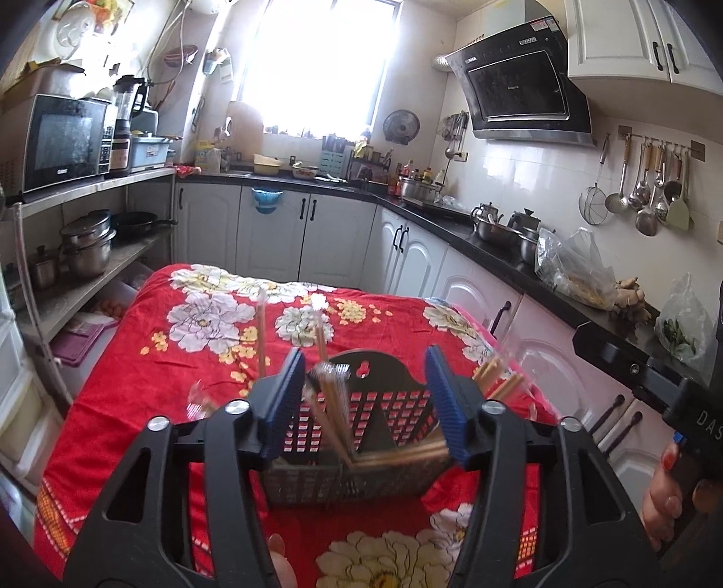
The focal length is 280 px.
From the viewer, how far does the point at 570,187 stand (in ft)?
3.015

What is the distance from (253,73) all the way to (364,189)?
1362 mm

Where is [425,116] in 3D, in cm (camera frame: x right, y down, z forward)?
(54.1, -142.5, 196.0)

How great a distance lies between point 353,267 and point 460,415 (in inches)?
69.27

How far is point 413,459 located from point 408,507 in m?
0.118

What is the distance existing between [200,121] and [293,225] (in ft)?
3.905

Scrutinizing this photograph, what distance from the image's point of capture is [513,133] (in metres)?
1.158

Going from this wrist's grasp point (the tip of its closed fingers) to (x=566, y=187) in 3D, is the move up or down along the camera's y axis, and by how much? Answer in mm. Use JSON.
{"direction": "up", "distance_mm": 492}

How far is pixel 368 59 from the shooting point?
5.740 feet

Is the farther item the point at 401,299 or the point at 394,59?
the point at 394,59

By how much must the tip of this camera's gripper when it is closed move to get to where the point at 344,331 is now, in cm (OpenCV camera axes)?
(-3.0, 4.4, 38.1)

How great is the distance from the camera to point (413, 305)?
0.660 metres

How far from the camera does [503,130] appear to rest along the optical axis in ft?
3.993

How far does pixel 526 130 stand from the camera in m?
1.058

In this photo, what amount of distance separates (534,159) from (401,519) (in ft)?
5.040

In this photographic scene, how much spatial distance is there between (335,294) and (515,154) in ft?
4.404

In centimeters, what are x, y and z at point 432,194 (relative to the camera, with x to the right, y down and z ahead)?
(43.1, -56.5, 157.0)

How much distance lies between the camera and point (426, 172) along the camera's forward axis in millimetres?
1899

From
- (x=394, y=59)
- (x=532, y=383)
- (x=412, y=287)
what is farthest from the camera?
(x=394, y=59)

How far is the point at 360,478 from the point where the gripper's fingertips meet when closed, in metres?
0.139

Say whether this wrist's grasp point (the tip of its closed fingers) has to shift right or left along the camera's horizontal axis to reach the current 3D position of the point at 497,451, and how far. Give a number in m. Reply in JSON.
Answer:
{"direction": "right", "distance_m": 0.036}

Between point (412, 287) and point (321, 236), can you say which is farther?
point (321, 236)

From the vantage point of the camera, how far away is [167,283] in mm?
480

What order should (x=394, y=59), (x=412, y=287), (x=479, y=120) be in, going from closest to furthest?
(x=412, y=287) → (x=479, y=120) → (x=394, y=59)

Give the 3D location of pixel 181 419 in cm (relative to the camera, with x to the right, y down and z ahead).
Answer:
(-21.5, 15.7, 25.8)

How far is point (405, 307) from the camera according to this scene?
643 mm

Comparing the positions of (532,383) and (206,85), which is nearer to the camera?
(532,383)
